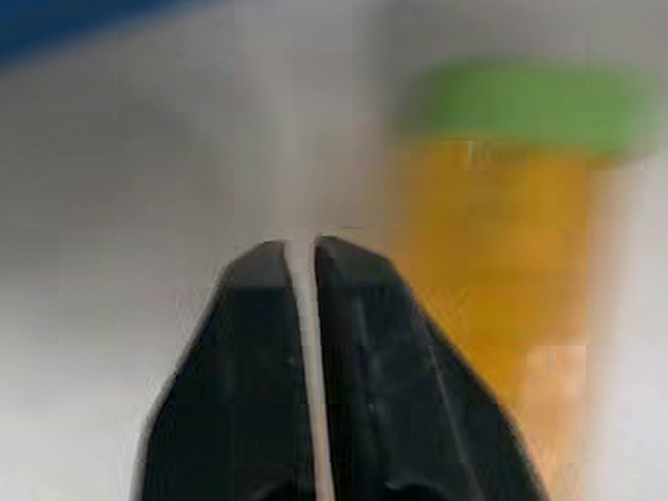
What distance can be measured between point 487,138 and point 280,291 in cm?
5.7

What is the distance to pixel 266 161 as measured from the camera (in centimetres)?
11.9

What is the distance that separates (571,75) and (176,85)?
2.58 inches

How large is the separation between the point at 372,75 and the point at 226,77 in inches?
0.96

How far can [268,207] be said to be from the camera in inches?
4.72

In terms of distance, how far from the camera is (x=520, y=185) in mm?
122

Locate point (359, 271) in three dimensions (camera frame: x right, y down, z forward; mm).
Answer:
(3, 2, 83)

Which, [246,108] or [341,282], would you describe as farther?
[246,108]

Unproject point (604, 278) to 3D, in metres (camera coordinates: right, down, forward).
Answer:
(0.043, 0.004, 0.124)

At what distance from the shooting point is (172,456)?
63 millimetres

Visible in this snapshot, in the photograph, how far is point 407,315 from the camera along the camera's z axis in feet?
0.252

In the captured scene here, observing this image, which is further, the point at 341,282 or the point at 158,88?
the point at 158,88

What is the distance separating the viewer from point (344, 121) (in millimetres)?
121

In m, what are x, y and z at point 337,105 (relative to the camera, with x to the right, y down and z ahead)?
(0.000, -0.024, 0.121)

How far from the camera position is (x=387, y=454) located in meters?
0.063

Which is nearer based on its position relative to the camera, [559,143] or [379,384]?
[379,384]

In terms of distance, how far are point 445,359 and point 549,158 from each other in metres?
0.061

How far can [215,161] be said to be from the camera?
118 millimetres

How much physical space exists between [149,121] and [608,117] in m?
0.076

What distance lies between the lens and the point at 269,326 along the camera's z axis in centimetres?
7.4
